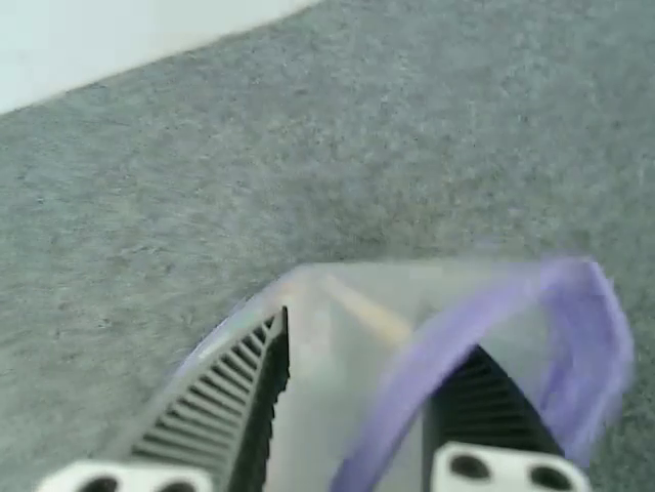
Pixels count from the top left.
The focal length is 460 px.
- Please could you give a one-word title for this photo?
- Gripping
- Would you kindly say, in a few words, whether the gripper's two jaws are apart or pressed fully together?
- Apart, with a gap between
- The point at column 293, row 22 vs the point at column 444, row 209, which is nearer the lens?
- The point at column 444, row 209
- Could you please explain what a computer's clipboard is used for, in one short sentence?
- It temporarily holds copied or cut content so that it can be pasted elsewhere.
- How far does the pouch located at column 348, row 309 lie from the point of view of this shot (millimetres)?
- 278 mm
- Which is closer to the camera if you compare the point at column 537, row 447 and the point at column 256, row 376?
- The point at column 537, row 447
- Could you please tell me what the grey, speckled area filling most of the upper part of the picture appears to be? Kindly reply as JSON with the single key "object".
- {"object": "carpet-like surface"}
